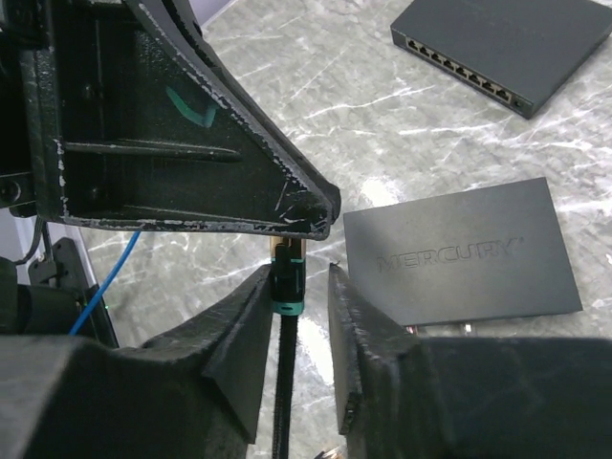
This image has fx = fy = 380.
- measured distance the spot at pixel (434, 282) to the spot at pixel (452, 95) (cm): 18.4
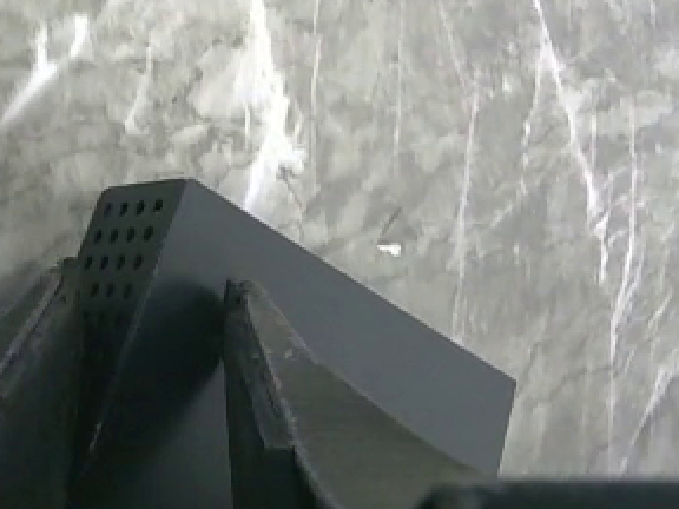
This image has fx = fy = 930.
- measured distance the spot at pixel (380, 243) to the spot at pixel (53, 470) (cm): 12.1
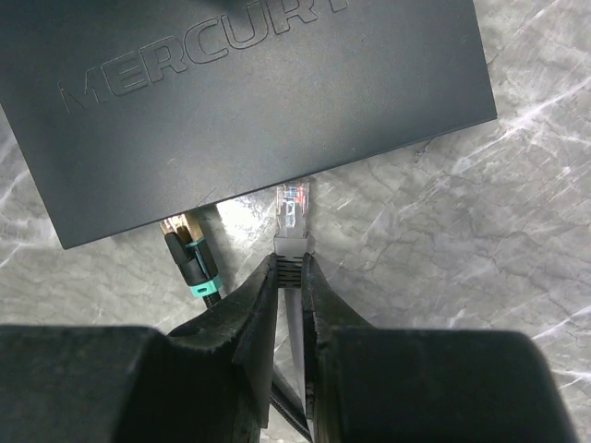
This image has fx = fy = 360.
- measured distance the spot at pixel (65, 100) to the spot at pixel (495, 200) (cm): 15.9
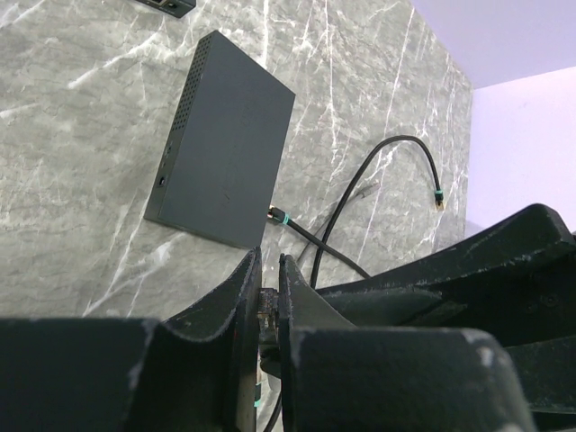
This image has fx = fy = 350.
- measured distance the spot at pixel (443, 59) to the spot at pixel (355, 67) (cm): 33.0
